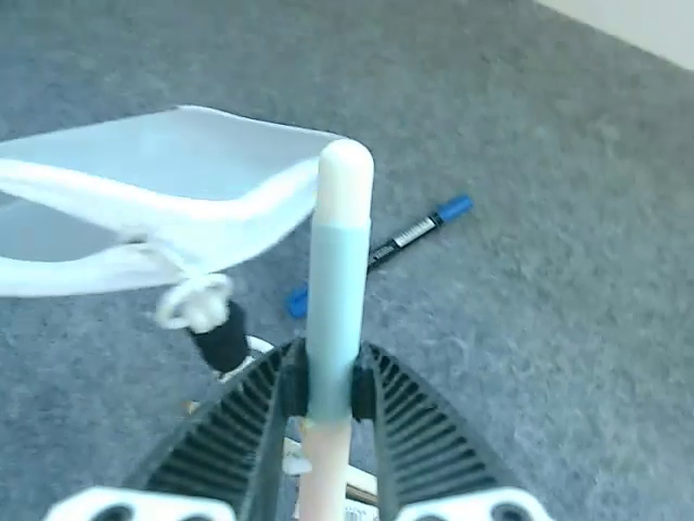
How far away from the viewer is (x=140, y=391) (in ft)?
0.96

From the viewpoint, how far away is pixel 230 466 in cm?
8.5

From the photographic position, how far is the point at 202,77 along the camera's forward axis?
0.41m

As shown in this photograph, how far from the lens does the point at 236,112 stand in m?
0.39

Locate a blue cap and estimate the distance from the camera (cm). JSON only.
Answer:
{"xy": [455, 207], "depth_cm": 33.7}

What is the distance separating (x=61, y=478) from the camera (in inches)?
10.83

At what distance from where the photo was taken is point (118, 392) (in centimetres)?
29.4

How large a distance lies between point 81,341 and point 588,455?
309mm

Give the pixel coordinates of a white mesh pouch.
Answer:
(164, 185)

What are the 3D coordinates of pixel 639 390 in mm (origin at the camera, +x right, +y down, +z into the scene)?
(162, 75, 286)

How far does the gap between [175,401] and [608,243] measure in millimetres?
294

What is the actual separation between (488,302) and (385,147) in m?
0.14

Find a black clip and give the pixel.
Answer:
(222,340)

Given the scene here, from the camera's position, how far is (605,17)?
0.41 meters

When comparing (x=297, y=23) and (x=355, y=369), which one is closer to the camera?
(x=355, y=369)

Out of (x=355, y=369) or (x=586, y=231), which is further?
(x=586, y=231)

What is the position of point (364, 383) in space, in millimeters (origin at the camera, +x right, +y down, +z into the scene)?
(1, 30, 120)

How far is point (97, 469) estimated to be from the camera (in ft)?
0.91

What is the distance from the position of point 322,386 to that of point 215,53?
1.238 ft

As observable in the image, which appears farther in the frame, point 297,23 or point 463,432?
point 297,23
